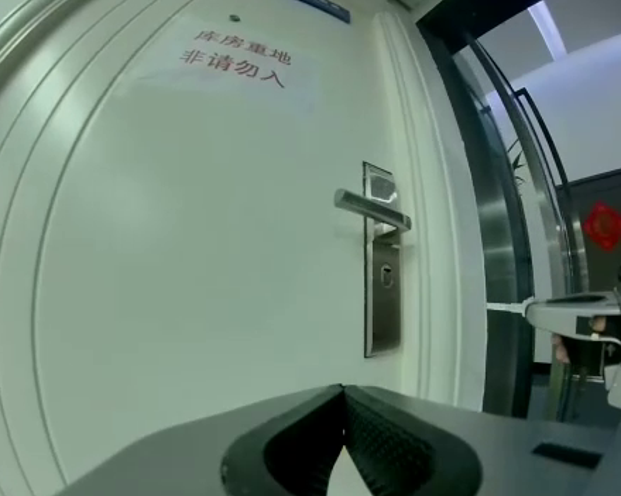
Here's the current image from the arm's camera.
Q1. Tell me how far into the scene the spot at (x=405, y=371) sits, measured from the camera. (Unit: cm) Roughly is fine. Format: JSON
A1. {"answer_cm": 30}

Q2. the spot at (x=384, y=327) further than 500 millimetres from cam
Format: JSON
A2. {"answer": false}

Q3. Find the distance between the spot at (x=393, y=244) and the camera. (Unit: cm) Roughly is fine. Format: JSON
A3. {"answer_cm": 35}

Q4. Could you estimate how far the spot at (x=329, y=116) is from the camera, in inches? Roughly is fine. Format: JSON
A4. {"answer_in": 15}

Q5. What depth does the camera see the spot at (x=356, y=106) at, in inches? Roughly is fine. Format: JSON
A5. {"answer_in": 17}

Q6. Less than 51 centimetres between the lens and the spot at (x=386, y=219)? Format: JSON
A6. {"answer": true}

